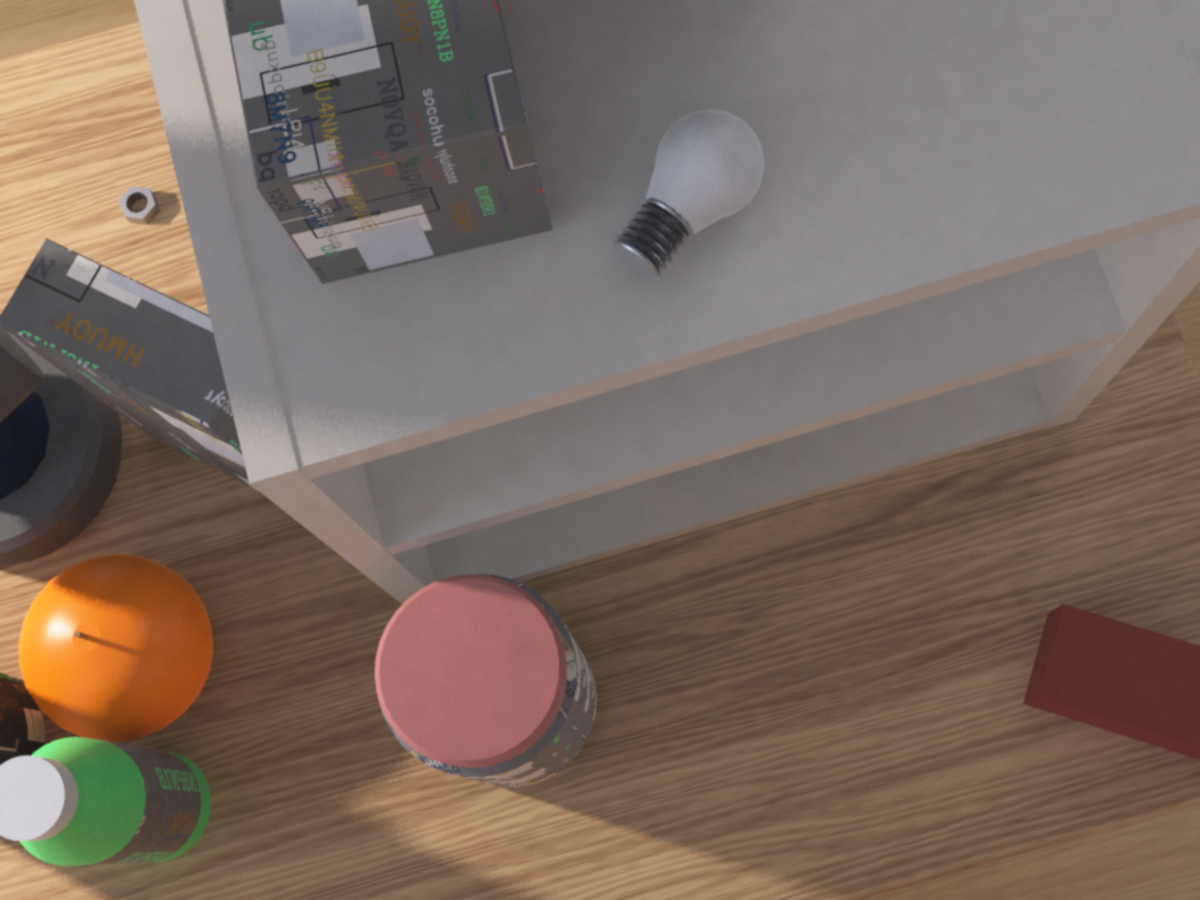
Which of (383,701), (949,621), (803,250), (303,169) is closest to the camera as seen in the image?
(303,169)

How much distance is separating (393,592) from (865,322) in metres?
0.227

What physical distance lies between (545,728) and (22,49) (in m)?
1.345

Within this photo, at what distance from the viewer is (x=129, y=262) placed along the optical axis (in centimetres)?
78.8

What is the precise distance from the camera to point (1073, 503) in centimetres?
73.3

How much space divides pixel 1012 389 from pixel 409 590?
0.938 feet

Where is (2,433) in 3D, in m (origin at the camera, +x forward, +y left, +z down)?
(0.687, 0.254, -0.007)

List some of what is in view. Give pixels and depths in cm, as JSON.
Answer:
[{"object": "nut", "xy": [135, 196], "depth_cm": 79.1}, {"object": "bottle", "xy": [103, 803], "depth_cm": 60.9}]

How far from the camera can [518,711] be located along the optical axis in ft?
1.905

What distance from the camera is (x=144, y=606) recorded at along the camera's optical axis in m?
0.678

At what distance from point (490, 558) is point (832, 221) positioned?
302mm

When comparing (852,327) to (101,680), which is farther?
(101,680)

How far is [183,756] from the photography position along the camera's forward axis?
73.0cm

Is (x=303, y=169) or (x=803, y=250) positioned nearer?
(x=303, y=169)

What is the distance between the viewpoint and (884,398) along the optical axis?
598mm

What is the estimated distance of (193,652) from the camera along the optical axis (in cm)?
69.0

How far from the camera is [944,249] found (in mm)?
471

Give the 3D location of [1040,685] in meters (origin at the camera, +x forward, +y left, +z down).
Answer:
(0.685, -0.187, 0.100)
